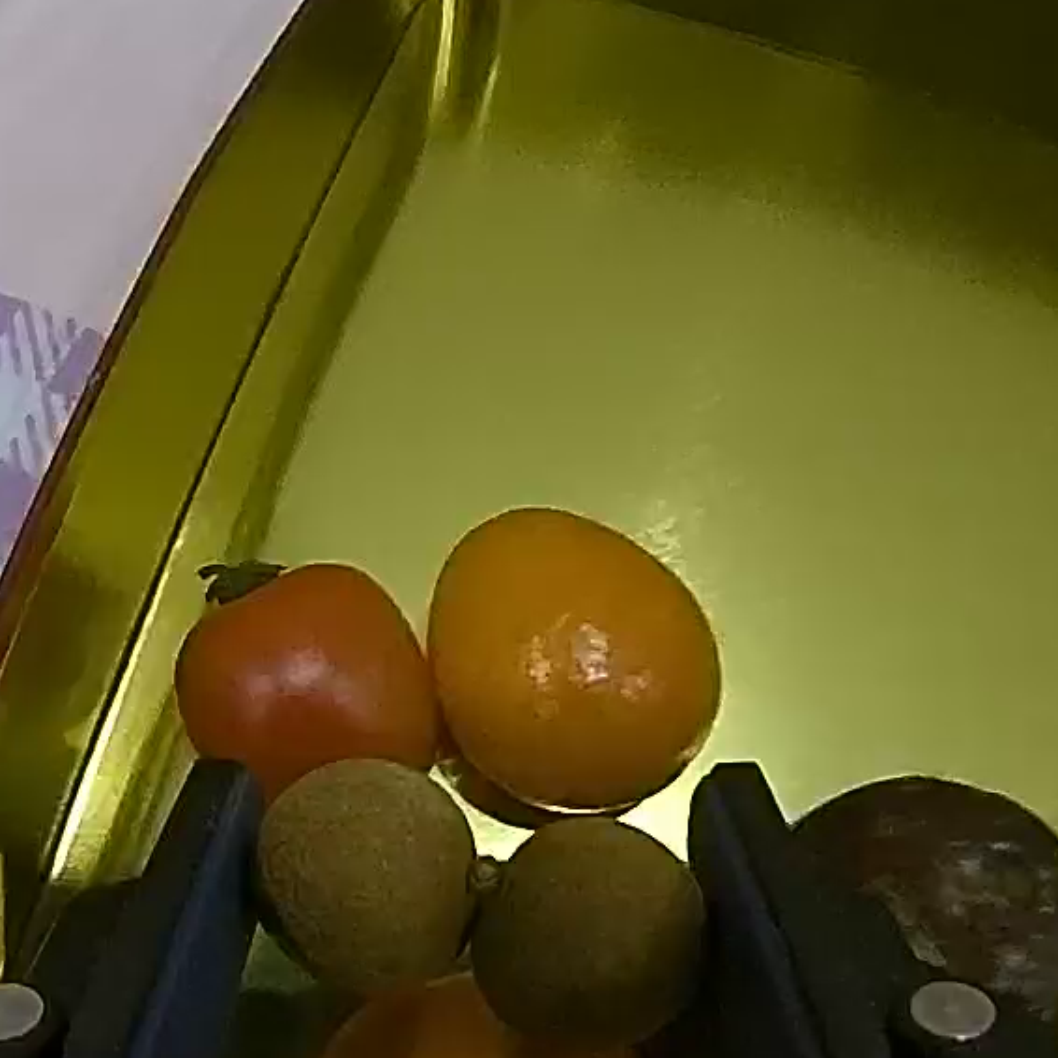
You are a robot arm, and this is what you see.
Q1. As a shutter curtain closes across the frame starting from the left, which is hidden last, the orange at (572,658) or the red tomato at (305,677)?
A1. the orange

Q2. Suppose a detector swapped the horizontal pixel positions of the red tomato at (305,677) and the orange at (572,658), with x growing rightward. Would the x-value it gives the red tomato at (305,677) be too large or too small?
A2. too large

